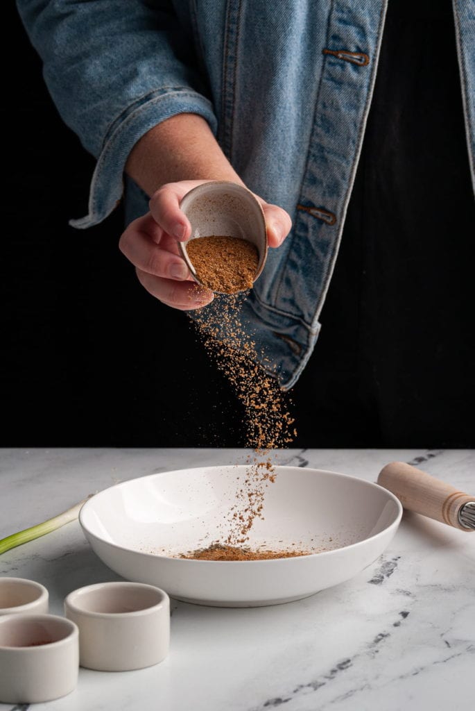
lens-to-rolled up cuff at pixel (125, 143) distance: 1011 mm.
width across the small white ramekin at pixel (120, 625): 60 mm.
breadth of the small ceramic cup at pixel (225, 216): 64 mm.
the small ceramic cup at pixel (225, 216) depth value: 883 mm.
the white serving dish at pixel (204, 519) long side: 217 mm.
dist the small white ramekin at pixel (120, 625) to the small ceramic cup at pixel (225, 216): 322 mm.
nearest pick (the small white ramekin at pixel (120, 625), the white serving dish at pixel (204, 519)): The small white ramekin.
